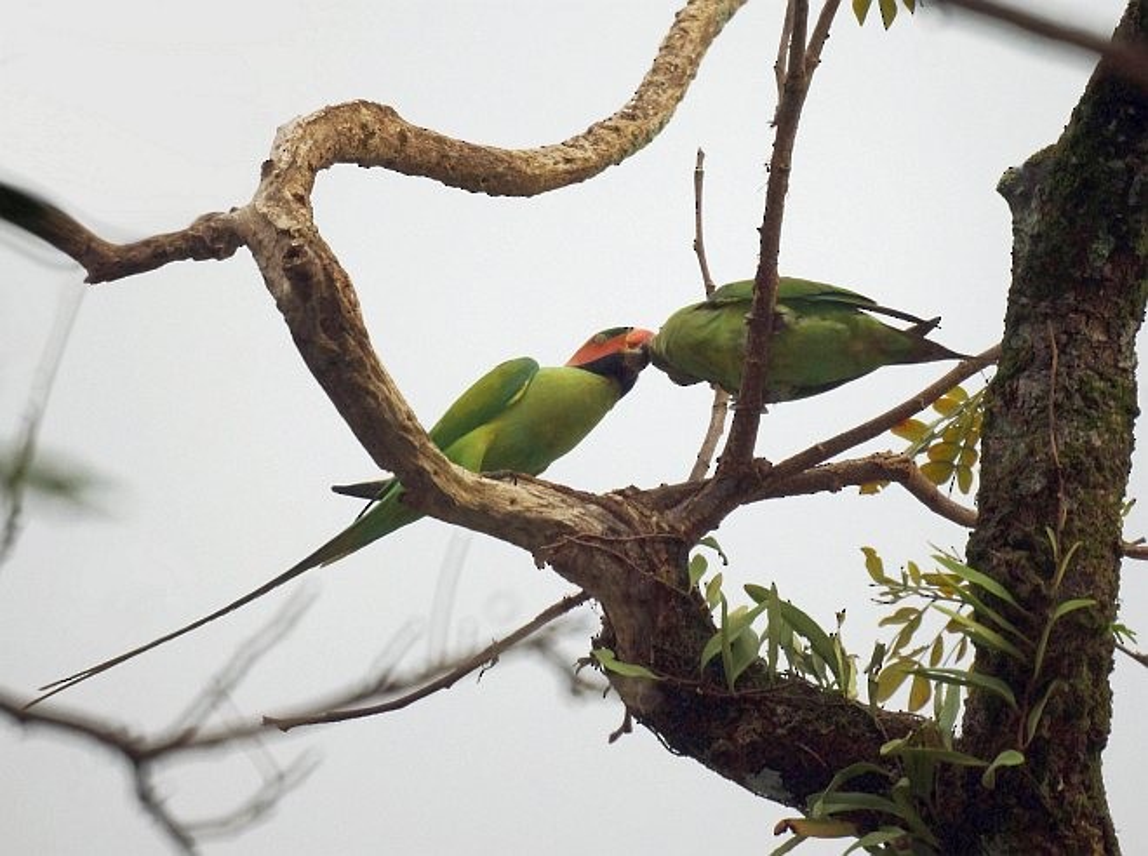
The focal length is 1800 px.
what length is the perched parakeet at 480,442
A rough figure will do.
roughly 16 inches
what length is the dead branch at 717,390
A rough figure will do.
roughly 8 inches
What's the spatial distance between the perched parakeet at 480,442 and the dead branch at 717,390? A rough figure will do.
roughly 6 inches
